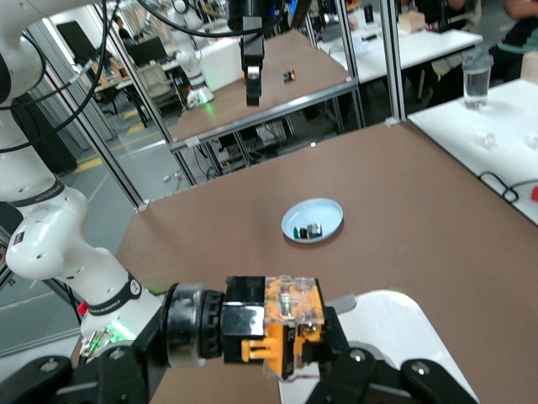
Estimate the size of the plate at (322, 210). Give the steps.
True span ≈ 18.2 cm
Edge pixels: (282, 226), (342, 215)
Span in the image = sqrt((342 - 282)^2 + (226 - 215)^2) = 61 px
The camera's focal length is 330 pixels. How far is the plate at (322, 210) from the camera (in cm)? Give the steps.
Depth = focal length * true span / span in the image = 330 * 18.2 / 61 = 98.5 cm
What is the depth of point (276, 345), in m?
0.12
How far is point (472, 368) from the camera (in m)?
0.55
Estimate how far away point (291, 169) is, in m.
1.27
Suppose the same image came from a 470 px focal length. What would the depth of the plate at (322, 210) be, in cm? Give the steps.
Depth = focal length * true span / span in the image = 470 * 18.2 / 61 = 140.2 cm
